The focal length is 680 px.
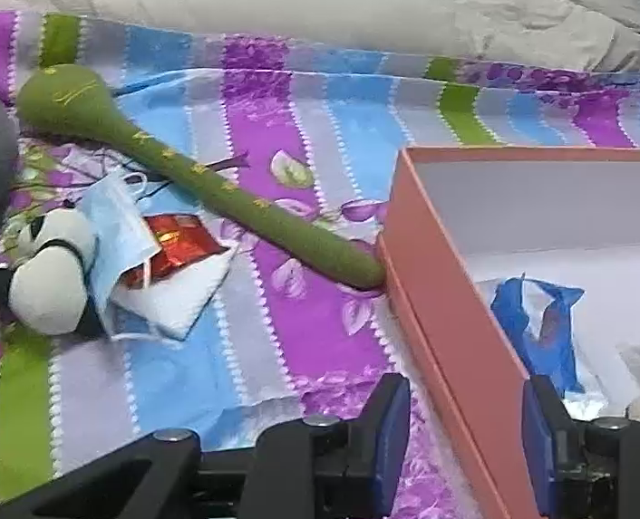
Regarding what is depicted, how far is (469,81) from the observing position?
0.833 meters

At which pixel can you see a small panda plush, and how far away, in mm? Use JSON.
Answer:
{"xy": [53, 273], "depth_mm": 458}

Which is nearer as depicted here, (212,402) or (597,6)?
(212,402)

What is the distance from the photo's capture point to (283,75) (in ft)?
2.399

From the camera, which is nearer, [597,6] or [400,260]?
[400,260]

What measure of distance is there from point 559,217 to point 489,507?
0.312 m

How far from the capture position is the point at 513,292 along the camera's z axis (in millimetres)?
491

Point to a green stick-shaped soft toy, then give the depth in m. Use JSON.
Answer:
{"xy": [216, 191], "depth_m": 0.596}

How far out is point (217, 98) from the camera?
72.7 centimetres

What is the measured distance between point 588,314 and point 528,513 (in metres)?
0.265

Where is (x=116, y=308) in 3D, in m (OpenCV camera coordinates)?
(-0.156, 0.037, 0.500)

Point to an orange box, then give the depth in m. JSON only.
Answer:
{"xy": [433, 245], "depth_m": 0.450}

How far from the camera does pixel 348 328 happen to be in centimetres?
52.3

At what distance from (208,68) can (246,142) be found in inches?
4.25

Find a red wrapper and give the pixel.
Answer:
[170, 245]

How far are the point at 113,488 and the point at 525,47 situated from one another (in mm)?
904

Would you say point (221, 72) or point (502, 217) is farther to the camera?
point (221, 72)

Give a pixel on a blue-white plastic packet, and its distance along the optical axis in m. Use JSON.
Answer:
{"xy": [542, 318], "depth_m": 0.474}

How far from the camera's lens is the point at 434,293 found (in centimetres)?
45.6

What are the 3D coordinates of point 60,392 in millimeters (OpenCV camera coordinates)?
(-184, 92, 443)

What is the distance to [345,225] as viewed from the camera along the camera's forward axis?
0.612 m

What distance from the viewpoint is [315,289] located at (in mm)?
552
